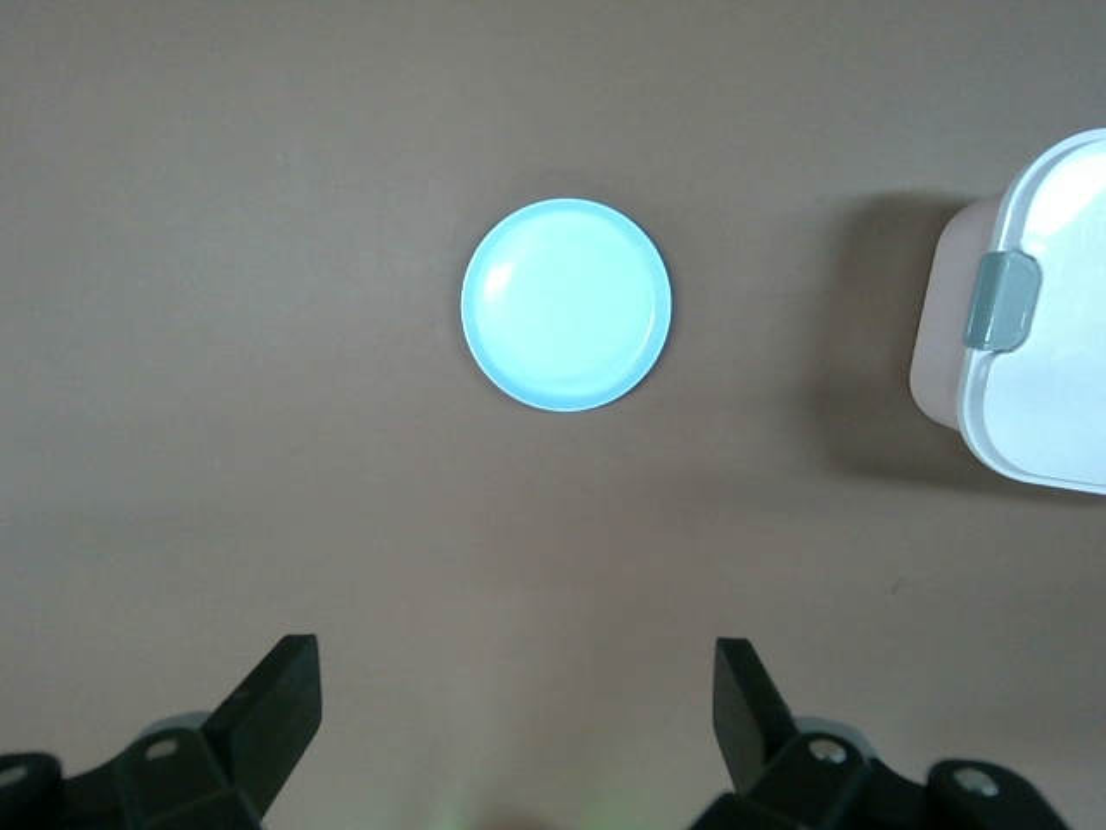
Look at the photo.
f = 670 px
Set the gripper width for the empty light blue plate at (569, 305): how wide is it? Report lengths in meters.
I'd estimate 0.187 metres.
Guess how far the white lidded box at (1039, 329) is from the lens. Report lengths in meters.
About 0.447 metres from the camera.
